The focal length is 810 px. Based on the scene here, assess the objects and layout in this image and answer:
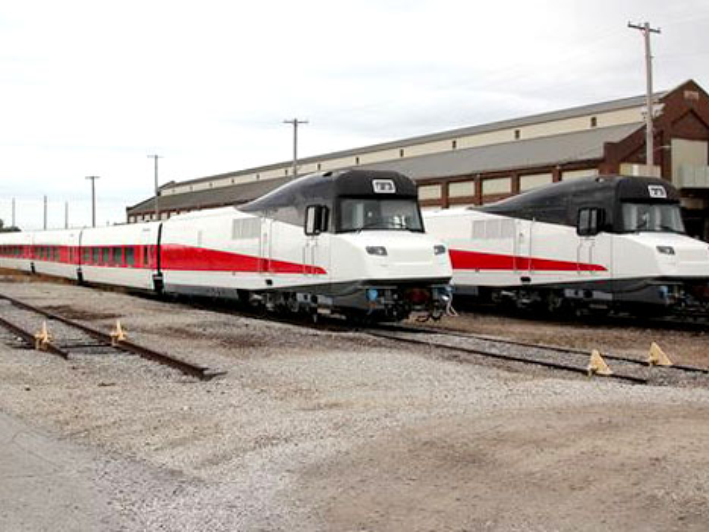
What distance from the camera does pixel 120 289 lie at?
34.3 metres

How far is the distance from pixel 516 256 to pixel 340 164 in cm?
5630

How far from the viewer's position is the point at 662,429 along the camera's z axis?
23.9ft

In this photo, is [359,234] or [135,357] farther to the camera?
[359,234]

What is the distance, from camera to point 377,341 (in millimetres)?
14887

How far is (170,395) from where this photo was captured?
9.67 m

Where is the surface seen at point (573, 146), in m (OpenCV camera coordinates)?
(13.71, -7.49, 51.84)

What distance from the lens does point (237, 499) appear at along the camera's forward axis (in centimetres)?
577

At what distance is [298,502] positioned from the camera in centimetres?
567

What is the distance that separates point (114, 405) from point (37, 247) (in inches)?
1456

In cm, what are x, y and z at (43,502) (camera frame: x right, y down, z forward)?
(-218, 166, 559)

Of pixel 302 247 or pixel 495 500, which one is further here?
pixel 302 247

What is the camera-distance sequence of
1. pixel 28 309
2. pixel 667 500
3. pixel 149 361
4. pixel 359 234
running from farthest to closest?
pixel 28 309, pixel 359 234, pixel 149 361, pixel 667 500

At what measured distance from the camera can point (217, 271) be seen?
71.5 ft

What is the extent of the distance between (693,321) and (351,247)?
8803 millimetres

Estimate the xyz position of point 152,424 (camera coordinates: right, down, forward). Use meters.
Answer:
(-2.06, 1.62, 8.18)

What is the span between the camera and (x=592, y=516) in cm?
514

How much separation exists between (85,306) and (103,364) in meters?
12.8

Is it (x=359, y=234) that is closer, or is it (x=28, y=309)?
(x=359, y=234)

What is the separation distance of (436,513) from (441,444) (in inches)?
67.1

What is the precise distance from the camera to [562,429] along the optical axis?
7.42 m

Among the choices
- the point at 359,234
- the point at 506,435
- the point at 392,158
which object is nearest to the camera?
the point at 506,435

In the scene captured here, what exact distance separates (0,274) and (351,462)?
4684cm
